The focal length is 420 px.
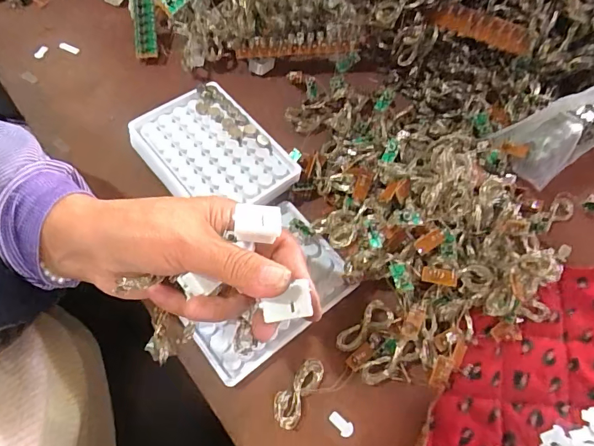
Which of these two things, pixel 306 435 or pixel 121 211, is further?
pixel 306 435

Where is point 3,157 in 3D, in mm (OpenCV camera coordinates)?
(-192, -43, 255)

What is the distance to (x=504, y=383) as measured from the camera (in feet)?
1.032

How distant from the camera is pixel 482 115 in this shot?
1.273 feet

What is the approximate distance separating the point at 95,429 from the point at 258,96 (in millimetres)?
362

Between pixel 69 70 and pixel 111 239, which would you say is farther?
pixel 69 70

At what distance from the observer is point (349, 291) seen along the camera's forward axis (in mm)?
331

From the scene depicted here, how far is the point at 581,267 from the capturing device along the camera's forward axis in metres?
0.362

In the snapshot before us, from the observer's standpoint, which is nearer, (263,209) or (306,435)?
(263,209)

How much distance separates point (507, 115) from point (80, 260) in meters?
0.383

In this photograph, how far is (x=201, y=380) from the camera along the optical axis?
29.4cm

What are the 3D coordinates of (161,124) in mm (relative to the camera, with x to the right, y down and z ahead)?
(-123, -89, 366)

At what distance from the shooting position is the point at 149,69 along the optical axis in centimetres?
43.4

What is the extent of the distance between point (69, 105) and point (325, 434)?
0.375 meters

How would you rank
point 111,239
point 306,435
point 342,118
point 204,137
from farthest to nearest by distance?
point 342,118 > point 204,137 > point 306,435 > point 111,239

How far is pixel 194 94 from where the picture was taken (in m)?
0.383

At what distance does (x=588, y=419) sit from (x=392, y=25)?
35.9 cm

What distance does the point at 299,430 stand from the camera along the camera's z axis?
11.36 inches

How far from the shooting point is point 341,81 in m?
0.418

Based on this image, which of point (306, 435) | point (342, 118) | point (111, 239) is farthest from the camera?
point (342, 118)

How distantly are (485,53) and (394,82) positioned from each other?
88mm

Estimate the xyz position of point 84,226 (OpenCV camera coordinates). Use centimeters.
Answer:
(-12.4, 0.2, 23.2)

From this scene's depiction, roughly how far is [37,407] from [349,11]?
0.435 meters
